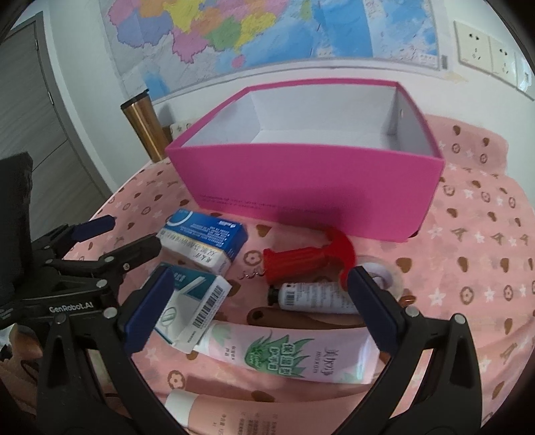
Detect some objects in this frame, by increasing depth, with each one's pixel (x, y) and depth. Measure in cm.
- pink cosmetic tube: [347, 355]; 10.5 cm
- pink box: [356, 157]; 13.5 cm
- clear tape roll: [392, 277]; 14.0 cm
- brown wooden handle: [268, 317]; 15.1 cm
- red toy hammer: [278, 267]; 16.8 cm
- blue white medicine box: [212, 243]; 20.9 cm
- brown tumbler: [139, 110]; 40.3 cm
- white wall socket: [177, 128]; 52.7 cm

